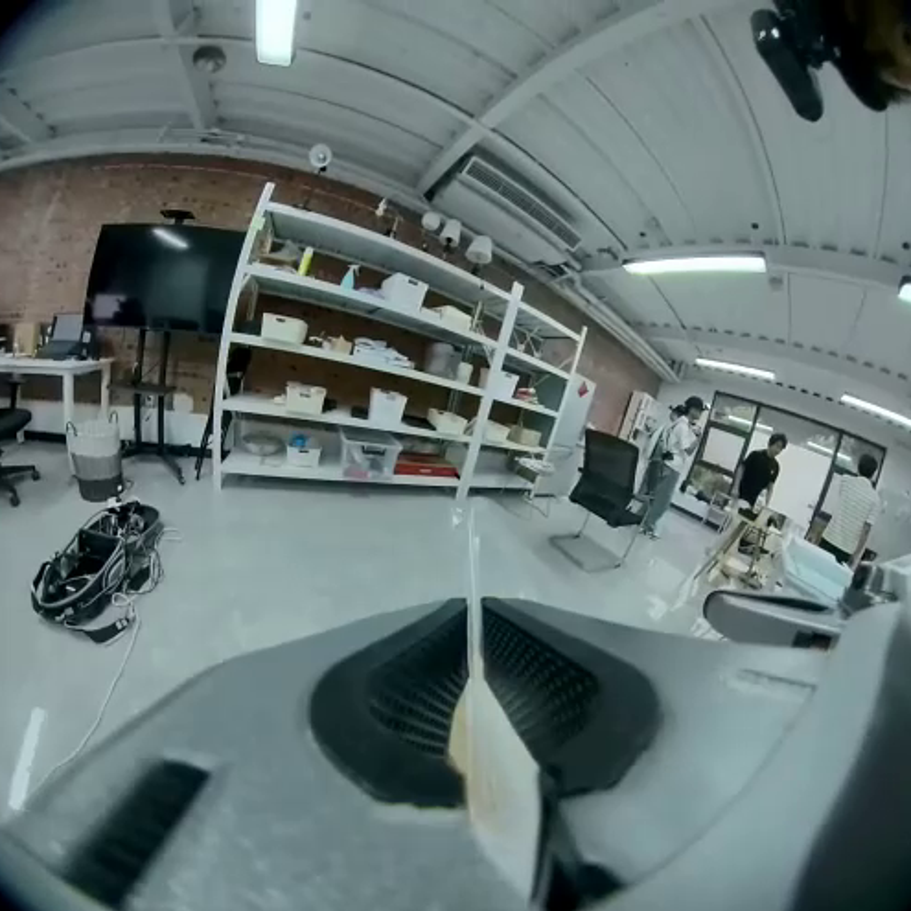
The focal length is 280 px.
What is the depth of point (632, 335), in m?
3.48
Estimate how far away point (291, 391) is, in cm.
152.7
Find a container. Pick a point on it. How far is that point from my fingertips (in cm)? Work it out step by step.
Where the fingertips would meet: at (487, 591), depth ≈ 11.0 cm
Container: at (370, 453), depth ≈ 189.0 cm
Forward = object depth − fingertip depth = 189.0 − 11.0 = 178.0 cm
Right of the fingertips ≈ -69.1 cm
Down from the fingertips ≈ -12.3 cm
Straight-line distance = √(forward² + right² + down²) = √(178.0² + (-69.1)² + (-12.3)²) = 191.3 cm
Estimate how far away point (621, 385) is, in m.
4.32
